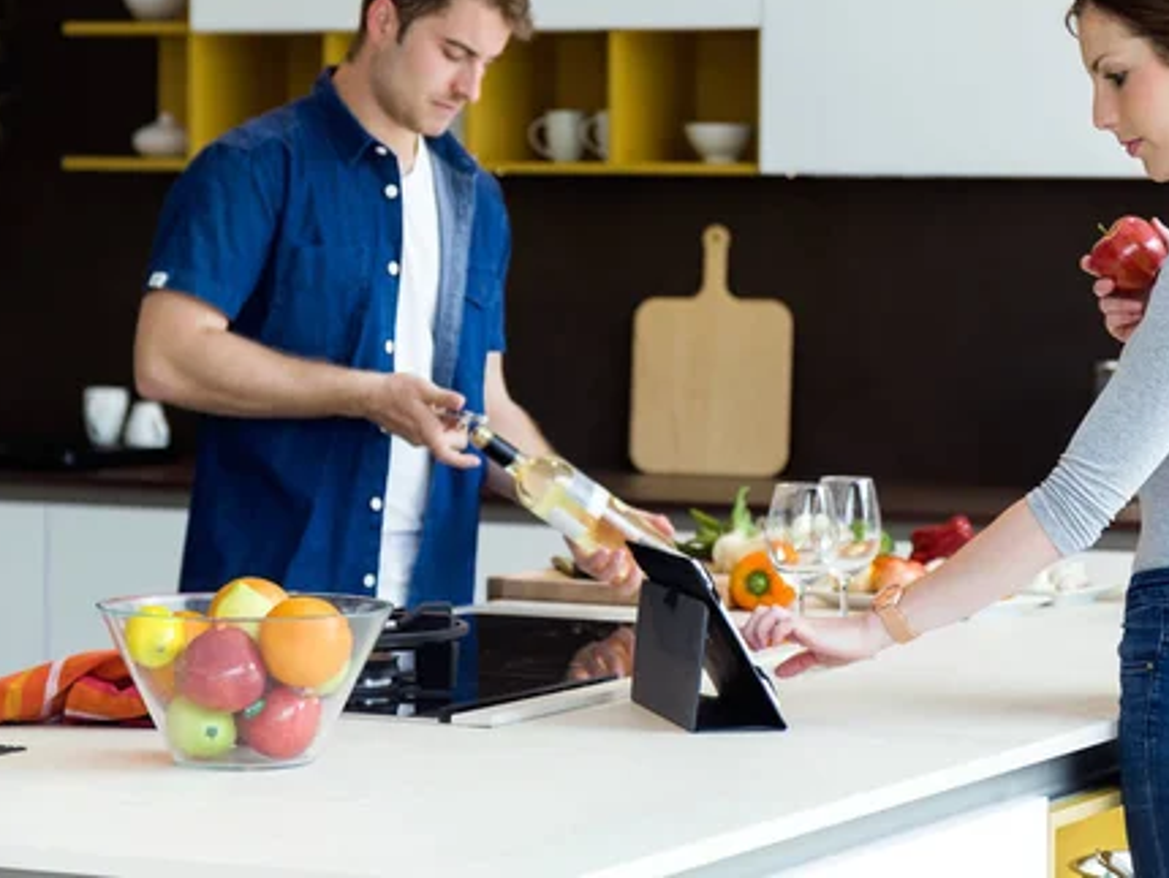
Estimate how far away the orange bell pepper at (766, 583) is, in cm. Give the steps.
Endpoints: (727, 592), (795, 592)
Actual span ≈ 8.2 cm
Span in the image = 795 - 727 = 68 px
Focal length ≈ 2680 px
Depth = focal length * actual span / span in the image = 2680 * 8.2 / 68 = 323.2 cm
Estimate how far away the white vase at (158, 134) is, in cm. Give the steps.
Endpoints: (131, 137), (187, 137)
Actual span ≈ 11.7 cm
Span in the image = 187 - 131 = 56 px
Depth = focal length * actual span / span in the image = 2680 * 11.7 / 56 = 559.9 cm
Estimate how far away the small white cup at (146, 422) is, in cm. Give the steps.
Endpoints: (146, 400), (146, 450)
Actual span ≈ 10.4 cm
Span in the image = 450 - 400 = 50 px
Depth = focal length * actual span / span in the image = 2680 * 10.4 / 50 = 557.4 cm
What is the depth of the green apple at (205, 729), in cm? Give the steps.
Endpoints: (165, 729), (236, 729)
Actual span ≈ 5.8 cm
Span in the image = 236 - 165 = 71 px
Depth = focal length * actual span / span in the image = 2680 * 5.8 / 71 = 218.9 cm
